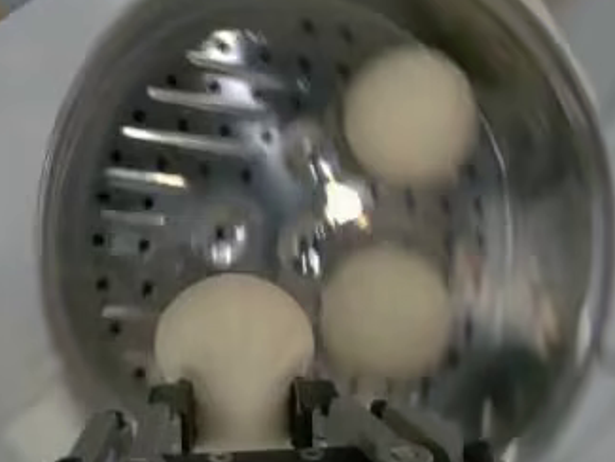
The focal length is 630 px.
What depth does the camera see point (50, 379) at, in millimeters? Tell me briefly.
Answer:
450 mm, roughly.
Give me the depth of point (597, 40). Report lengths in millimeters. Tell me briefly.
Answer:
637 mm or so.
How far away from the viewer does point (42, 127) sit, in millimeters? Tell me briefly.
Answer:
Depth: 451 mm.
